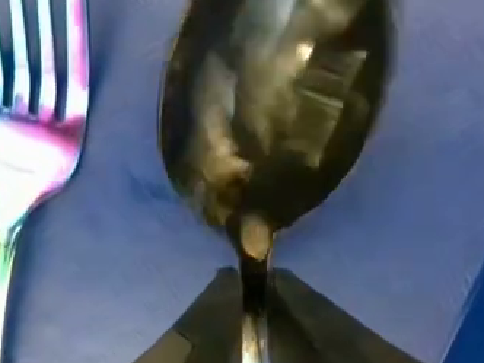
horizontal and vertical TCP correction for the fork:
5 cm to the left; 3 cm up
